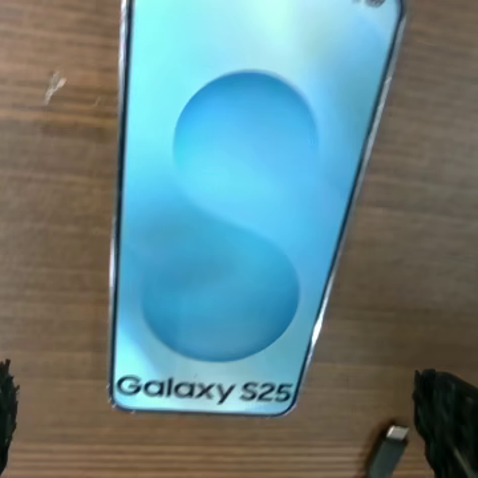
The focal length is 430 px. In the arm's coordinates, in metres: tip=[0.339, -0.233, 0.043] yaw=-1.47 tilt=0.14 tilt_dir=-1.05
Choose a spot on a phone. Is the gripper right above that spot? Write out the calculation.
Phone: pixel (256, 75)
Where the gripper would land: (203, 290)
Gap right in the image ≈ 0.015 m
Gap up in the image ≈ 0.064 m
Image right, in the arm's axes = (cos(yaw), sin(yaw)) = (cos(-1.47), sin(-1.47)) = (0.101, -0.995)
Image up, in the arm's axes = (-sin(yaw), cos(yaw)) = (0.995, 0.101)
Move = gap right * image right + gap up * image up = 0.015 * (0.101, -0.995) + 0.064 * (0.995, 0.101) = (0.065, -0.008) m
Goal = tip + move = (0.339, -0.233) + (0.065, -0.008) = (0.404, -0.241) m
Length of the move = sqrt(0.065^2 + (-0.008)^2) = 0.065 m
Lined up (within 0.02 m)? 0.065 >= 0.02, so no
